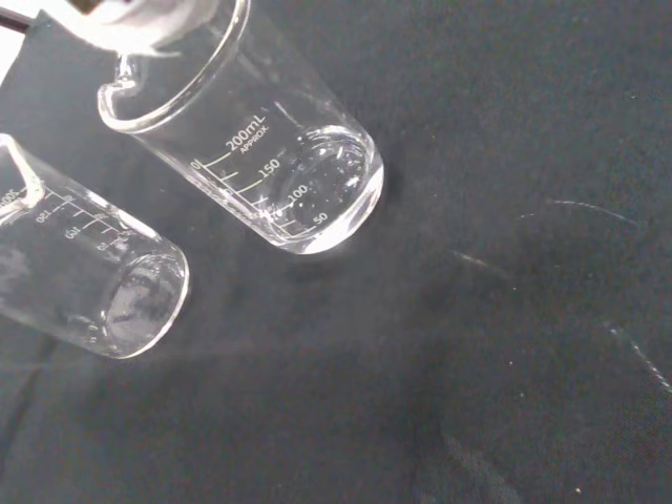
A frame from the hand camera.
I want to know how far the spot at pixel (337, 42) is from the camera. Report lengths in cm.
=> Close to 33.7cm.
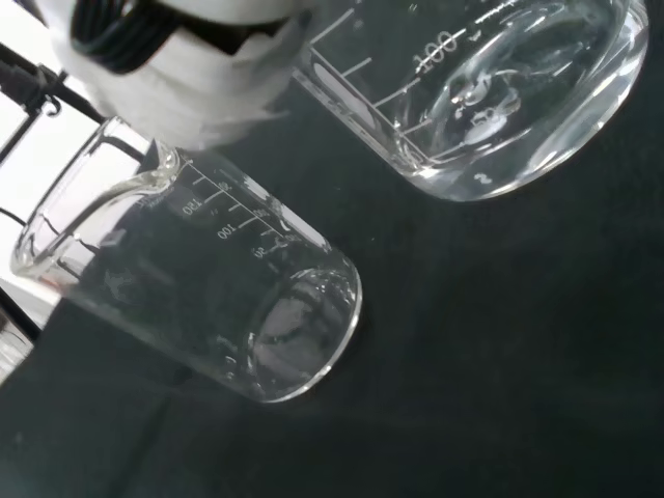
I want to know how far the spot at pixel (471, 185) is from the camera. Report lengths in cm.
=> Close to 21.6cm.
